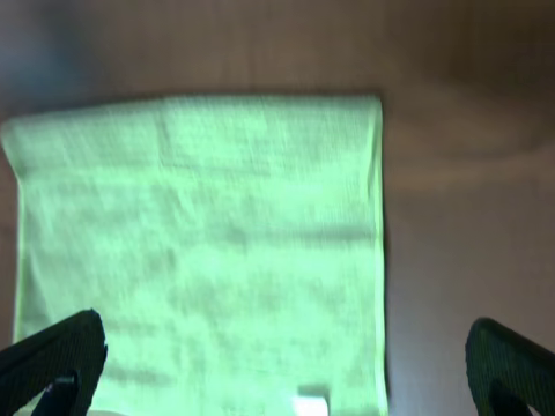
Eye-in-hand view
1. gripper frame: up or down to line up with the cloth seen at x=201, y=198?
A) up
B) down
B)
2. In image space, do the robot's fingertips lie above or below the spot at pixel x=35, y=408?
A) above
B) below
A)
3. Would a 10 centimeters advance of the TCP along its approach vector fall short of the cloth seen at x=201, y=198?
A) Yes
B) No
A)
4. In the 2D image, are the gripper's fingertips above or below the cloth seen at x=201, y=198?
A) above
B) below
B)
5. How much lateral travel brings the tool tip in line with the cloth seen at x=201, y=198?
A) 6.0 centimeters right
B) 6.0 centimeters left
B)
